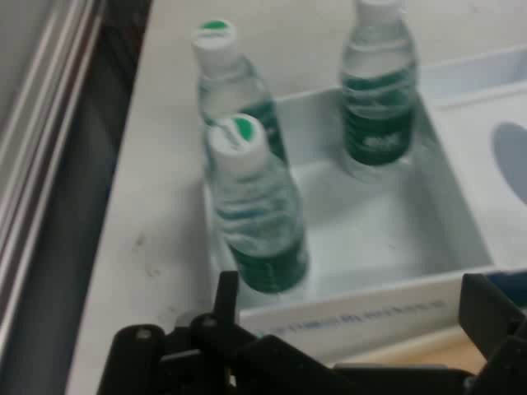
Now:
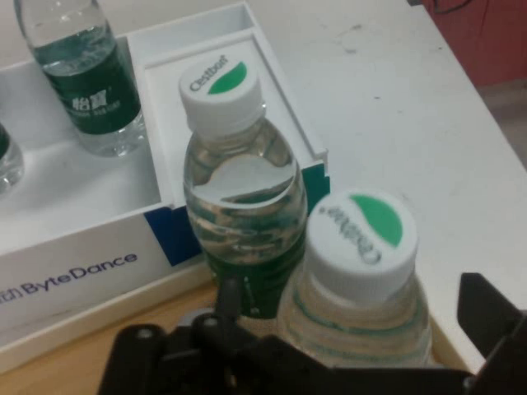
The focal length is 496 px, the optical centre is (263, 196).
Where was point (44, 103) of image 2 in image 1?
[316, 126]
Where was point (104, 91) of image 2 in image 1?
[399, 133]
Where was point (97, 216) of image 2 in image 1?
[369, 242]
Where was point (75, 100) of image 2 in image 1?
[370, 139]
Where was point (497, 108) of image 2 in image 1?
out of view
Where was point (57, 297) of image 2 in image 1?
[362, 325]
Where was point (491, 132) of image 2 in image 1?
out of view
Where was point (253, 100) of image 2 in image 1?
out of view
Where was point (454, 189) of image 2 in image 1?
out of view
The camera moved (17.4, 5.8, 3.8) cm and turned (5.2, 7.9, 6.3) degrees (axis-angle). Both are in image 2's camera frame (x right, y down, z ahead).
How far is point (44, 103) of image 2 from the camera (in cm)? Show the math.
Match in image 1: (316, 126)
Lens distortion: small
With the camera's turn undone = (316, 126) rotated by (-5.2, -7.9, -6.3) degrees = (242, 170)
Parallax in x = 242 - 44 = 198 px
Pixels from centre = 242 - 263 = -21 px
Depth = (focal length · move right - pixels from centre · move ahead) / parallax = (496 · 17.4 - (-21) · 3.8) / 198 = (8630.4 - (-79.8)) / 198 = 8710.2 / 198 = 44.0 cm
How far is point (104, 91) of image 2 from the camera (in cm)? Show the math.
Match in image 1: (399, 133)
Lens distortion: small
With the camera's turn undone = (399, 133) rotated by (-5.2, -7.9, -6.3) degrees = (322, 169)
Parallax in x = 322 - 104 = 218 px
Pixels from centre = 322 - 263 = 59 px
Depth = (focal length · move right - pixels from centre · move ahead) / parallax = (496 · 17.4 - 59 · 3.8) / 218 = (8630.4 - 224.2) / 218 = 8406.2 / 218 = 38.6 cm
